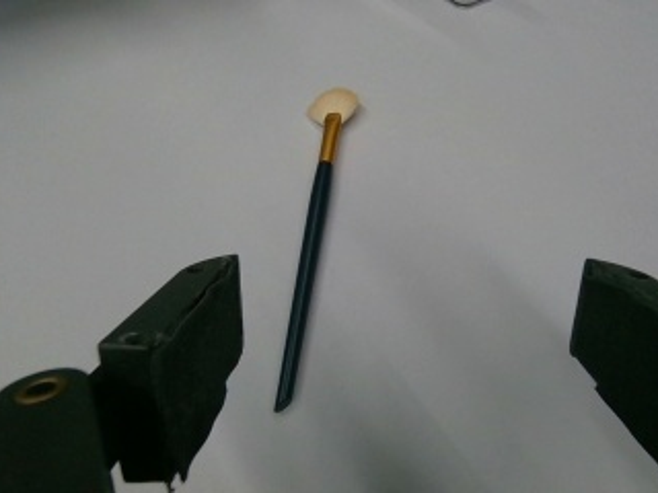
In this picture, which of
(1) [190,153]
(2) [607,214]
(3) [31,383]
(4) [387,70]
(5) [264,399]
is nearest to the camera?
(3) [31,383]

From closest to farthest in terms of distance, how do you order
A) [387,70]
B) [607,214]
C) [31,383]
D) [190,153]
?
1. [31,383]
2. [607,214]
3. [190,153]
4. [387,70]

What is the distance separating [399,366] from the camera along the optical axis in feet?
0.500

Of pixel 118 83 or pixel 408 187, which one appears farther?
pixel 118 83

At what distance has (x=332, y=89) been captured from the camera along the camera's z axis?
0.774 feet

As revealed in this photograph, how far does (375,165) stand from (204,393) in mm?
151

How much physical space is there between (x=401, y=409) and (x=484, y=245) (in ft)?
0.247

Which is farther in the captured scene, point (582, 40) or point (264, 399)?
point (582, 40)

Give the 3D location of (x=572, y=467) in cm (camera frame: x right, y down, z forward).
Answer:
(7.4, 6.7, 12.9)

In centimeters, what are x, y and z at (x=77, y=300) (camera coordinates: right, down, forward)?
(-9.7, 2.1, 17.9)

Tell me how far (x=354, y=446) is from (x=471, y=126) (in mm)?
162

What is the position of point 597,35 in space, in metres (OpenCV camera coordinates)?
(0.167, -0.131, 0.263)

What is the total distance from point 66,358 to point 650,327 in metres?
0.177

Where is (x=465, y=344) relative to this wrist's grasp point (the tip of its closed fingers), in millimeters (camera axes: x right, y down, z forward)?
(31, 28, 43)

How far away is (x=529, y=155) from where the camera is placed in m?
0.207

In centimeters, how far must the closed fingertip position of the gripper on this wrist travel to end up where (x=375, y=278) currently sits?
6.3

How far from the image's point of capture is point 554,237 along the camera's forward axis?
178mm

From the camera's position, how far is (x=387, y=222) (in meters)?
0.189

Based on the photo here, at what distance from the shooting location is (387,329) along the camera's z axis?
0.161 meters

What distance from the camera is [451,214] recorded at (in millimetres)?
189

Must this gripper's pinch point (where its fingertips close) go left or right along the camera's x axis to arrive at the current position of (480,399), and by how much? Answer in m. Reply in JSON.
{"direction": "right", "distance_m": 0.032}

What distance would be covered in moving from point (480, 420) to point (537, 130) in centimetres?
14.9

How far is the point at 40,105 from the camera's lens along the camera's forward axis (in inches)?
10.11

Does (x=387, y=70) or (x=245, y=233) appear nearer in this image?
(x=245, y=233)

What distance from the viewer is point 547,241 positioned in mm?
177

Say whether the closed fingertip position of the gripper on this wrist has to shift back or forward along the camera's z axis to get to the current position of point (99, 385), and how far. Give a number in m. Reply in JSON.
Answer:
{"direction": "back", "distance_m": 0.045}
